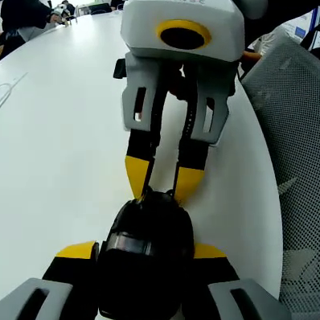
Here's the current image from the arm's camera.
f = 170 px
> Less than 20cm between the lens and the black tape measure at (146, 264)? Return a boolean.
True
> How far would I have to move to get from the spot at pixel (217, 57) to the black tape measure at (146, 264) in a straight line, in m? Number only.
0.120
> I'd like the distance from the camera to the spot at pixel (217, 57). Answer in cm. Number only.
8.7
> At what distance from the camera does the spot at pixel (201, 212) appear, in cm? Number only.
16.7
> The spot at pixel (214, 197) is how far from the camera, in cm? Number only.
17.7
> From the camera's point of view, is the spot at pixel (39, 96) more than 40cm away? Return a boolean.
False
